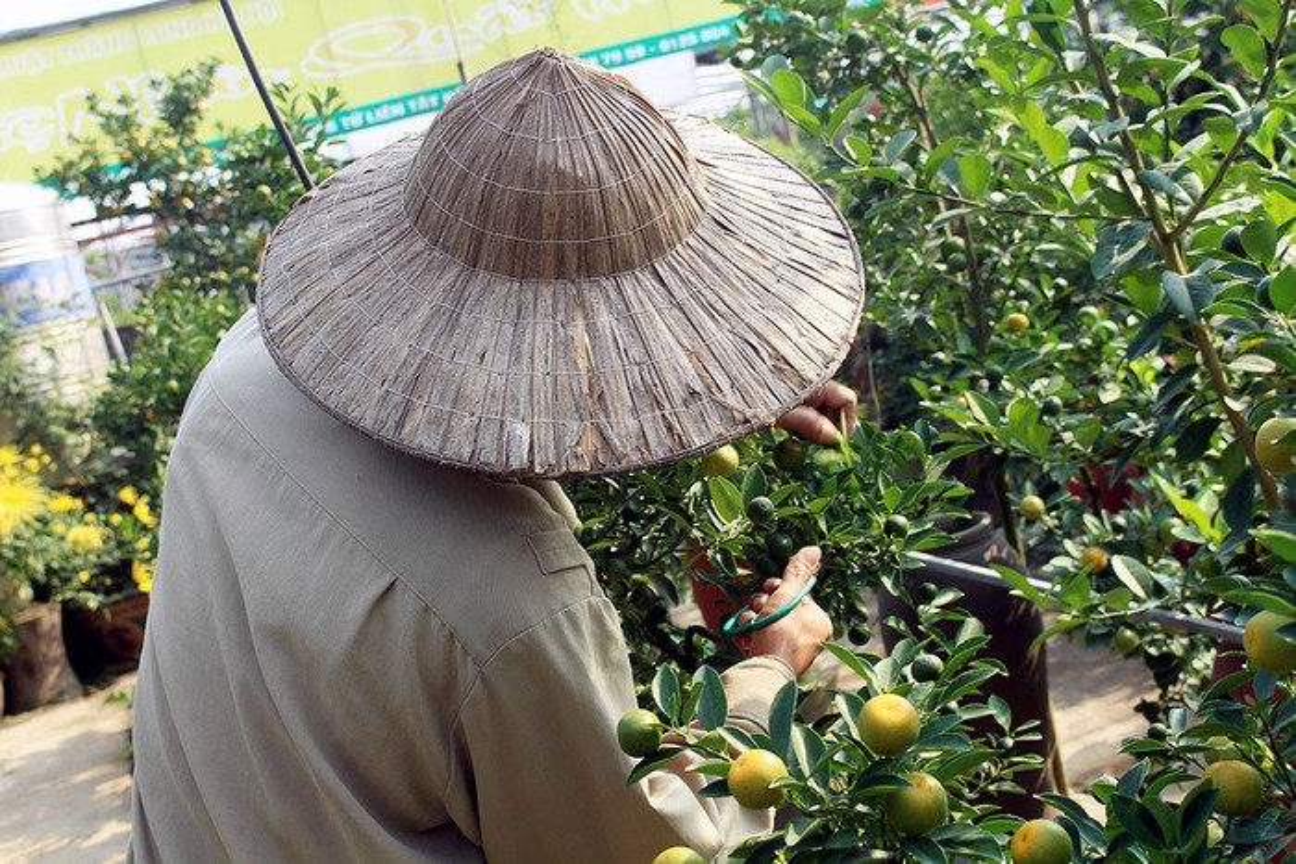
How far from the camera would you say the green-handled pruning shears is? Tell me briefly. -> Maybe 1.78m.
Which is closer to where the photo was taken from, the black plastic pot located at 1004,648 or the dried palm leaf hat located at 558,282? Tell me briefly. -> Should be the dried palm leaf hat.
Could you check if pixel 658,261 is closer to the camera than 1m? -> No.
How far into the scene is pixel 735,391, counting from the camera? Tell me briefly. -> 1.61m, roughly.
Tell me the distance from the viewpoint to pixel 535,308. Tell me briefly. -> Approximately 1.61m.
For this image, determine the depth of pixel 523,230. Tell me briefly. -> Roughly 1.60m.
